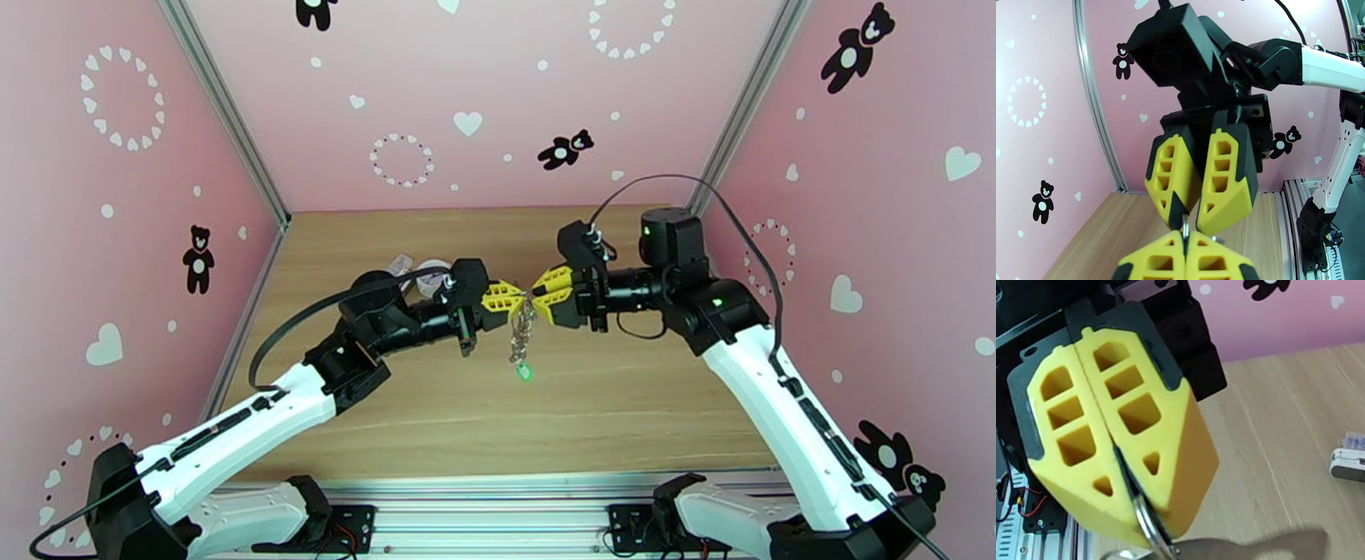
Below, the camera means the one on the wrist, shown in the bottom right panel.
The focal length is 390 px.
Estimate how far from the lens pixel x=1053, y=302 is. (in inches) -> 5.8 in
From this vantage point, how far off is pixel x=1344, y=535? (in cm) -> 47.2 cm
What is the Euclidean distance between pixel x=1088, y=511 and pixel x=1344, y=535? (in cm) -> 46.8 cm
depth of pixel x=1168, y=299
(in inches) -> 6.0 in
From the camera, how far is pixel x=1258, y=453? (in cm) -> 60.0 cm
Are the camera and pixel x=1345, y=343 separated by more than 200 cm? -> no
